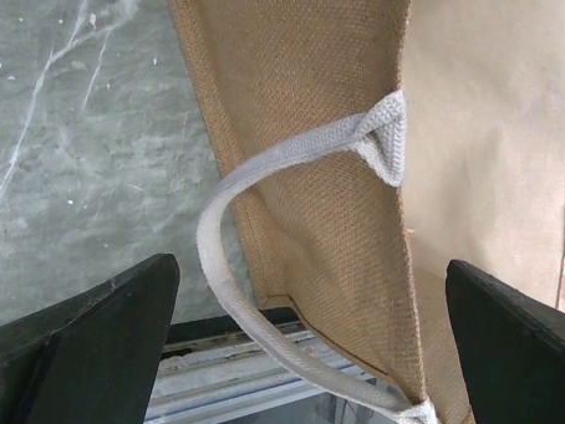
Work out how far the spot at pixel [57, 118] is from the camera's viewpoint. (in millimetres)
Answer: Approximately 346 millimetres.
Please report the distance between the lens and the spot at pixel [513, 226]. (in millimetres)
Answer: 368 millimetres.
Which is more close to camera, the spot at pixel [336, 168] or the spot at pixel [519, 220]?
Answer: Pretty sure it's the spot at pixel [336, 168].
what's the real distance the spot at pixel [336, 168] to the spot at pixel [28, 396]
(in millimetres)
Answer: roughly 193 millimetres
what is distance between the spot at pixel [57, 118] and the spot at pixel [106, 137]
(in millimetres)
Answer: Roughly 34 millimetres in a straight line.
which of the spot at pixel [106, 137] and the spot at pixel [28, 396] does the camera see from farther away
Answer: That would be the spot at pixel [106, 137].
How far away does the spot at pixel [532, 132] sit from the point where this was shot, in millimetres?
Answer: 339 millimetres.
